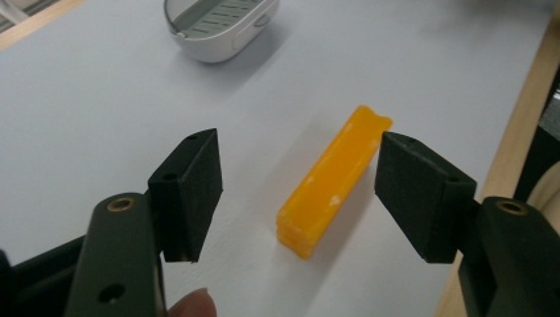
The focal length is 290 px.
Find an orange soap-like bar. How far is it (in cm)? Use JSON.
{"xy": [313, 202], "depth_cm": 17.3}
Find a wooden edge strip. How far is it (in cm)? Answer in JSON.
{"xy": [506, 168], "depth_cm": 25.6}
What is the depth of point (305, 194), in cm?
17.6
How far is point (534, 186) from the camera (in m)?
0.33
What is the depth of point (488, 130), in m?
0.28
